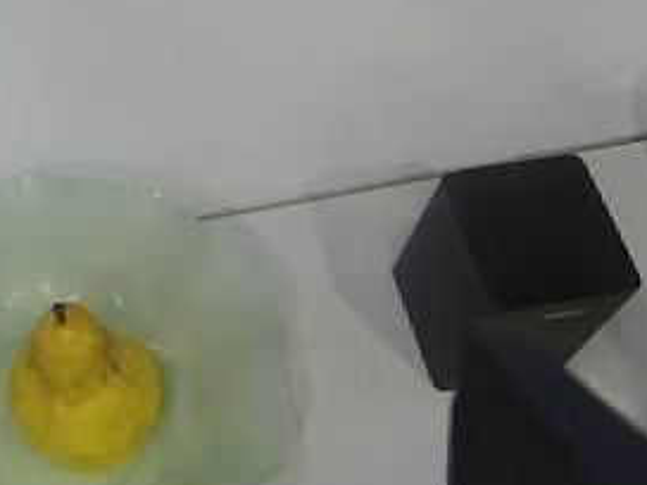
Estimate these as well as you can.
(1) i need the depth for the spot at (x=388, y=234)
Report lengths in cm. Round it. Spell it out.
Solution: Sixty-eight centimetres.
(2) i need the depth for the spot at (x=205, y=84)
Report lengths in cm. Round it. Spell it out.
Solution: Seventy centimetres.
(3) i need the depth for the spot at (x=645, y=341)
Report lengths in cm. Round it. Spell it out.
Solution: Sixty-eight centimetres.
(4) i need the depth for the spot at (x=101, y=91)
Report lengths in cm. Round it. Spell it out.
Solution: Sixty-nine centimetres.
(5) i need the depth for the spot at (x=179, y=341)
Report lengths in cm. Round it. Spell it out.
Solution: Sixty-one centimetres.
